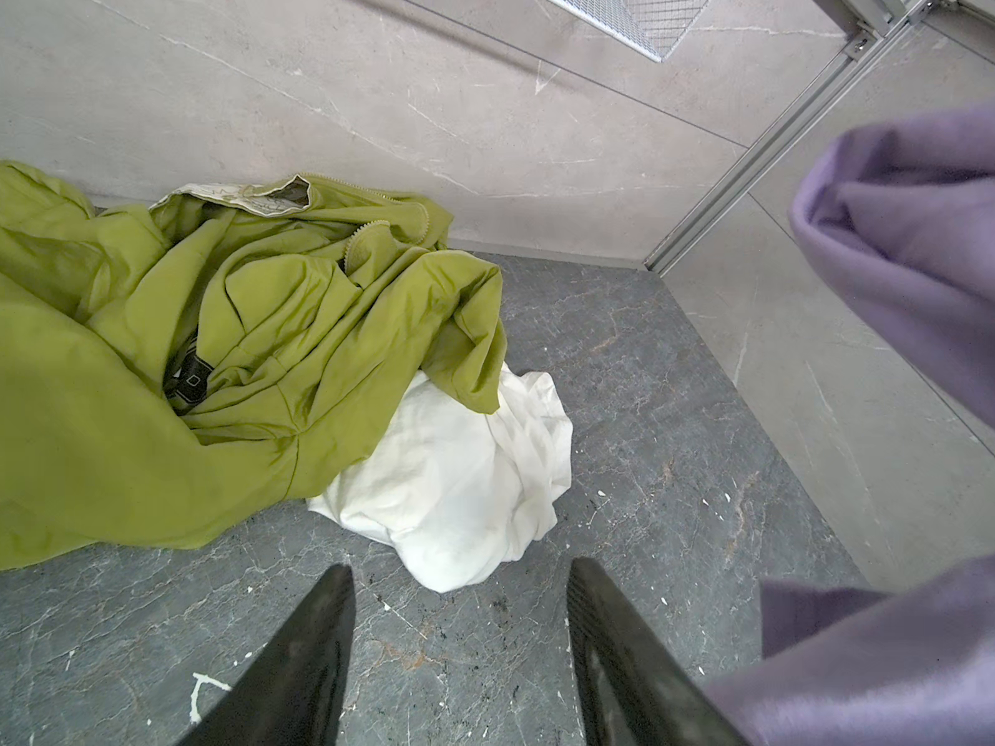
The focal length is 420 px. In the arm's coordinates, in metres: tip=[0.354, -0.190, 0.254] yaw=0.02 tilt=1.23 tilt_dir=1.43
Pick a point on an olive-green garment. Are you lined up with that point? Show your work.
Olive-green garment: at (37, 307)
Spot straight below the gripper: (309, 701)
Gap right in the image ≈ -0.204 m
Gap up in the image ≈ 0.162 m
Image right, in the arm's axes = (cos(yaw), sin(yaw)) = (cos(0.02), sin(0.02)) = (1.000, 0.020)
Image up, in the arm's axes = (-sin(yaw), cos(yaw)) = (-0.020, 1.000)
Move = gap right × image right + gap up × image up = -0.204 × (1.000, 0.020) + 0.162 × (-0.020, 1.000) = (-0.207, 0.158) m
Target = tip + move = (0.354, -0.190) + (-0.207, 0.158) = (0.147, -0.032) m
Distance to move = √((-0.207)² + 0.158²) = 0.260 m
Lined up (within 0.02 m)? 0.260 ≥ 0.02, so no
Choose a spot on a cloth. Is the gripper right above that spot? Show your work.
Cloth: at (462, 479)
Spot straight below the gripper: (309, 701)
Gap right in the image ≈ 0.081 m
Gap up in the image ≈ 0.126 m
Image right, in the arm's axes = (cos(yaw), sin(yaw)) = (cos(0.02), sin(0.02)) = (1.000, 0.020)
Image up, in the arm's axes = (-sin(yaw), cos(yaw)) = (-0.020, 1.000)
Move = gap right × image right + gap up × image up = 0.081 × (1.000, 0.020) + 0.126 × (-0.020, 1.000) = (0.078, 0.128) m
Target = tip + move = (0.354, -0.190) + (0.078, 0.128) = (0.432, -0.062) m
Distance to move = √(0.078² + 0.128²) = 0.150 m
Lined up (within 0.02 m)? 0.150 ≥ 0.02, so no
